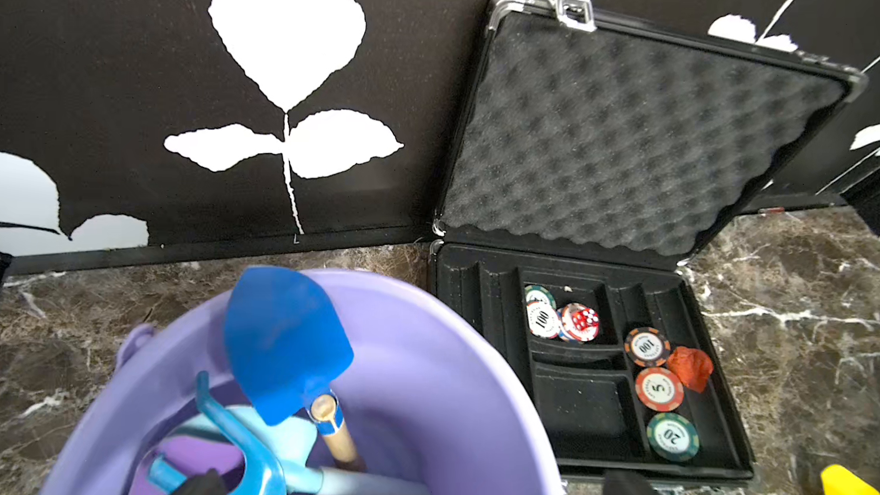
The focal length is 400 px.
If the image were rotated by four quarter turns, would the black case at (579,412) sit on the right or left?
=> right
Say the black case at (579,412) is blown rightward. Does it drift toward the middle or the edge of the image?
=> the edge
